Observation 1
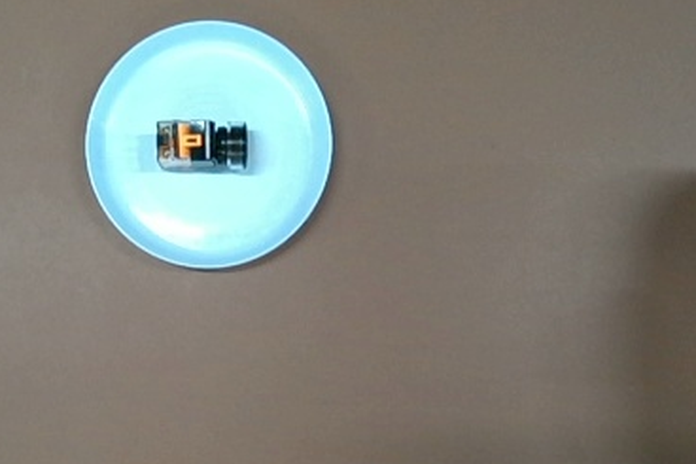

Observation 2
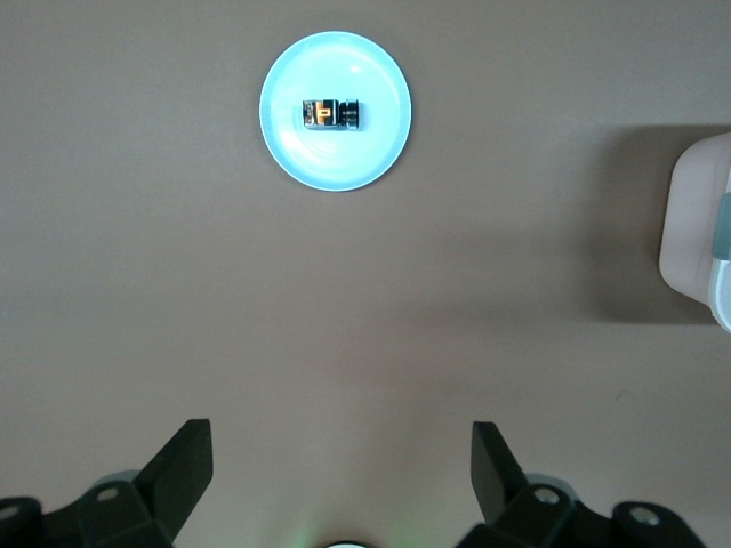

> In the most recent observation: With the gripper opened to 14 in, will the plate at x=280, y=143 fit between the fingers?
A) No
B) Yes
B)
